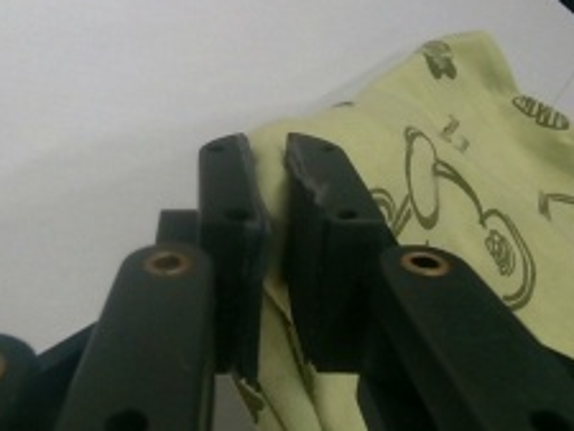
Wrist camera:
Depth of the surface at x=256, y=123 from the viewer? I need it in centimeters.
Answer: 21.8 centimeters
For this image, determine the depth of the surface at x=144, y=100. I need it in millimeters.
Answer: 196 millimeters
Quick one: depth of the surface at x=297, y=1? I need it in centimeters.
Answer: 27.9 centimeters
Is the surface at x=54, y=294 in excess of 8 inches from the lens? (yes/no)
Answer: no
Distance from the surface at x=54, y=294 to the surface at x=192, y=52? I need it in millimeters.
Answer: 120 millimeters
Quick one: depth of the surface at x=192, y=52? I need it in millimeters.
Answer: 222 millimeters
